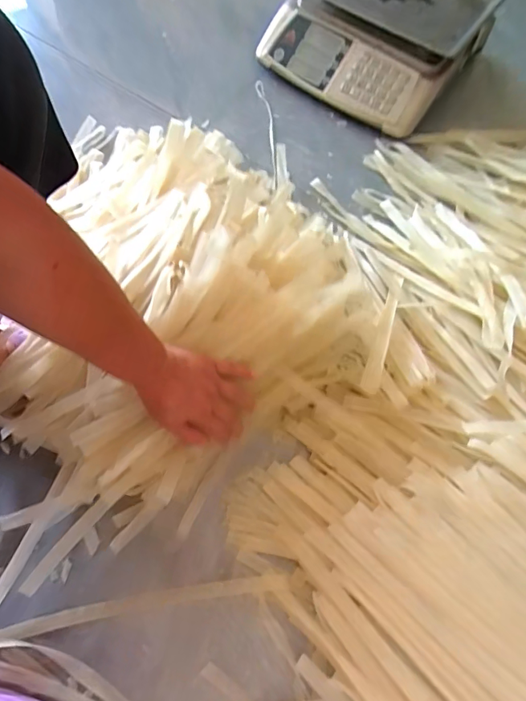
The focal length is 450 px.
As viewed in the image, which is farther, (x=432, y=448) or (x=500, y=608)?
(x=432, y=448)

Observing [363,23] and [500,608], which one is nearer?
[500,608]

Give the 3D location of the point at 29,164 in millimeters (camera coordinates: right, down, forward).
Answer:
(-181, -142, 358)

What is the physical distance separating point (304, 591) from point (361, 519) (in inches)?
4.68

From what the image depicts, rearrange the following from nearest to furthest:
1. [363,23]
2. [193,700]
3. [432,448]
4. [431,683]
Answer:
[431,683] → [193,700] → [432,448] → [363,23]

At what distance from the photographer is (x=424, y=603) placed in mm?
472

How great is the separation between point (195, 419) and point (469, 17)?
2.780ft

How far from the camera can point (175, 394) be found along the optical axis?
49.7cm

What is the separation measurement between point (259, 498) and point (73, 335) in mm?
326

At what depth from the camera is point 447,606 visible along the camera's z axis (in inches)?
18.36

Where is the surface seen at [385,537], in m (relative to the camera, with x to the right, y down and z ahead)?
(0.141, 0.217, 0.509)

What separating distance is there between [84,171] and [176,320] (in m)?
0.380

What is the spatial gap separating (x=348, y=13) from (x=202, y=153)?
1.551 feet

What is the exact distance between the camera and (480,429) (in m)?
0.583

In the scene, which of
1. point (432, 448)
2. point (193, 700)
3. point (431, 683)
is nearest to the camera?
point (431, 683)

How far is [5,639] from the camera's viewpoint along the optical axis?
1.578ft

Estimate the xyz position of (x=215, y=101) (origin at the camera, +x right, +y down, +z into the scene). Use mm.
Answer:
(-94, -478, 929)

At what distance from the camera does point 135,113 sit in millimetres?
944

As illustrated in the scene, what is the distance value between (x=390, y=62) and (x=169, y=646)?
99.8 cm

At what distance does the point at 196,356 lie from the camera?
526mm

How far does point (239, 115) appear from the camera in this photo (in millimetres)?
904

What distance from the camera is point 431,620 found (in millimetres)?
462

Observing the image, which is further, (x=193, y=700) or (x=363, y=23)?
(x=363, y=23)
